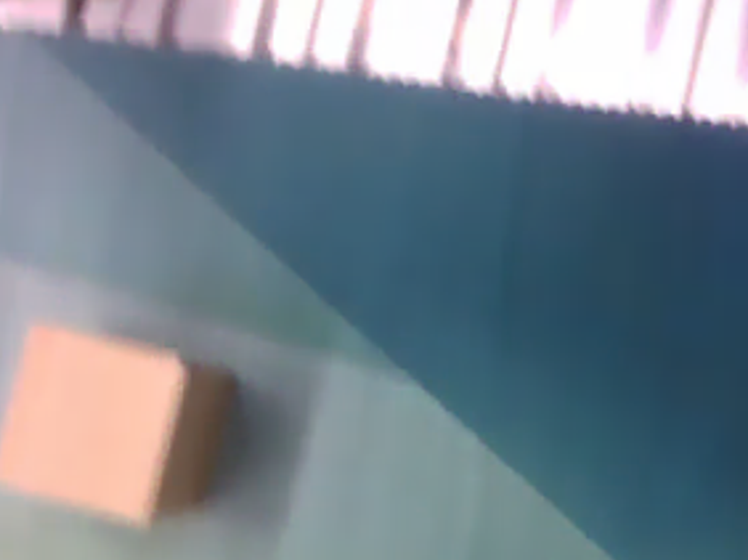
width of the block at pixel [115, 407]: 8.3 cm
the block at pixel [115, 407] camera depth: 44.4 cm
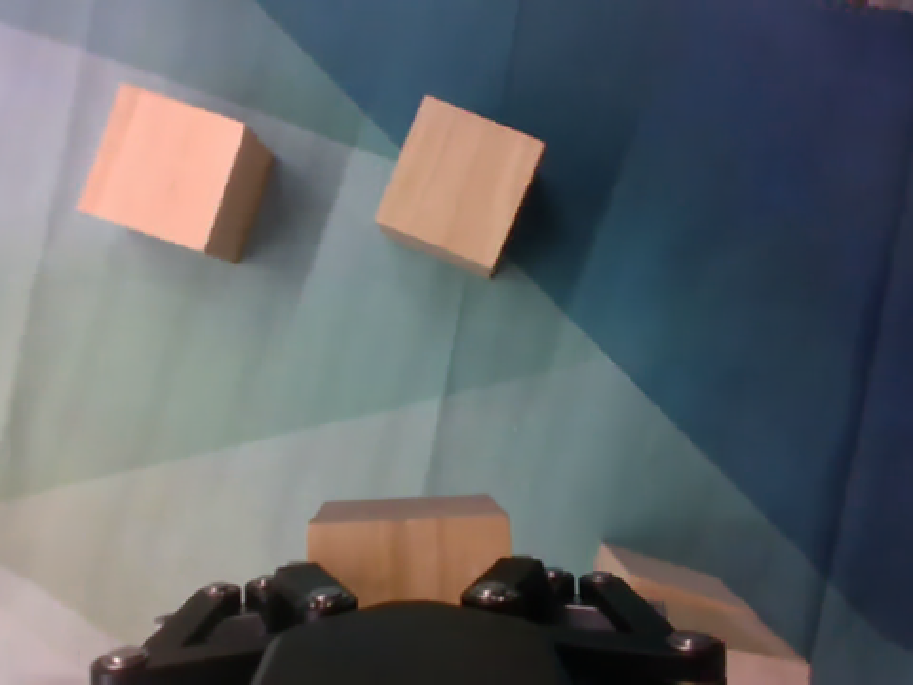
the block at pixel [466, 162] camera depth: 37.7 cm
